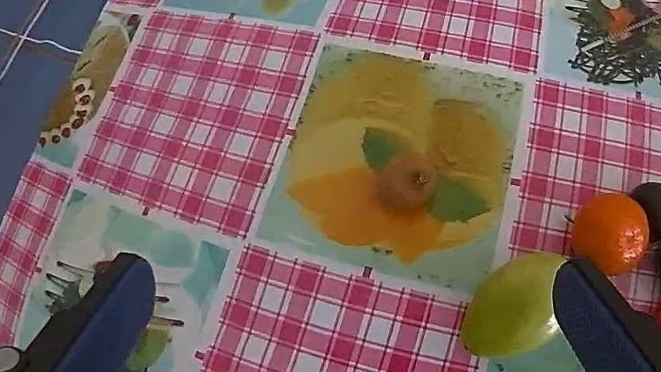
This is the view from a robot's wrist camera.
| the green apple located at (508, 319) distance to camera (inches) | 6.5 |
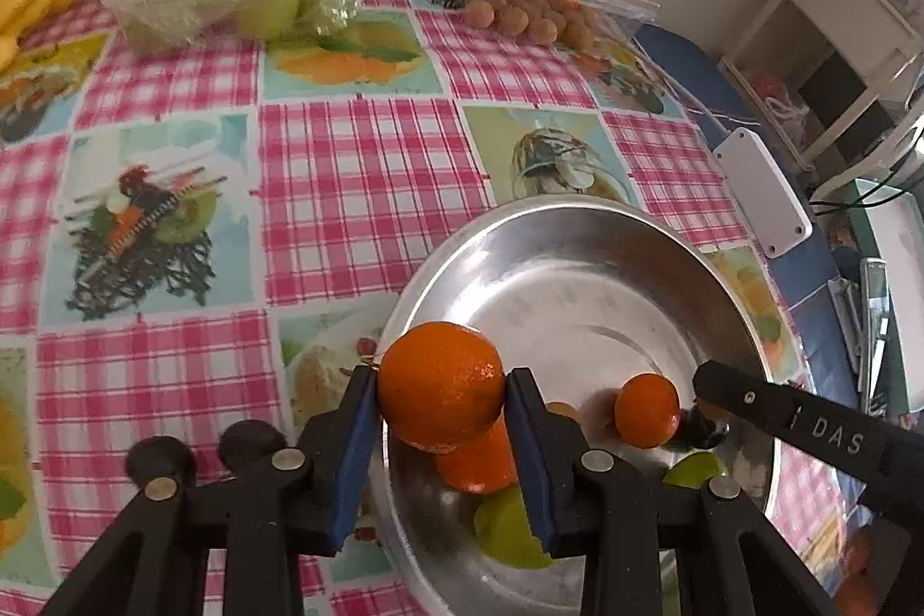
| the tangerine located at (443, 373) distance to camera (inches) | 4.4 |
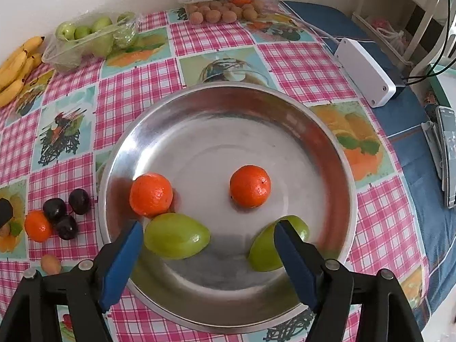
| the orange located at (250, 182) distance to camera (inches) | 6.6 |
